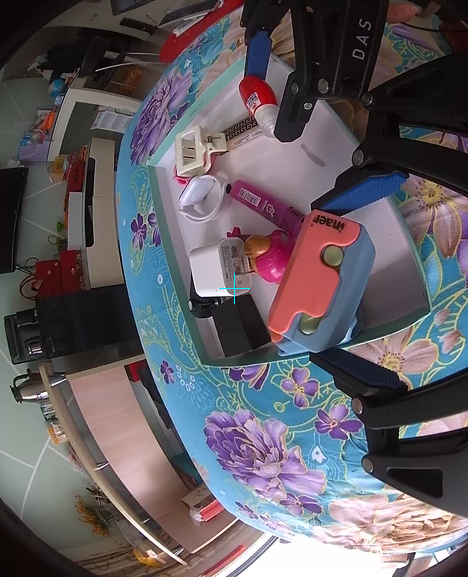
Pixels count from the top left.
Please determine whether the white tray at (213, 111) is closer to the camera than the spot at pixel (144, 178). Yes.
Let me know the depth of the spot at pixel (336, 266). 10.3 cm.
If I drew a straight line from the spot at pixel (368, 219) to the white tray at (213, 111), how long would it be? 23.2 cm.
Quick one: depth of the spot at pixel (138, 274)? 35.6 cm.
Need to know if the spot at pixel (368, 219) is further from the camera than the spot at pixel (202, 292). No.
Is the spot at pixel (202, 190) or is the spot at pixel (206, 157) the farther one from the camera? The spot at pixel (202, 190).
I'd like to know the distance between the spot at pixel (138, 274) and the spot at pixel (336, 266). 35.3 cm.
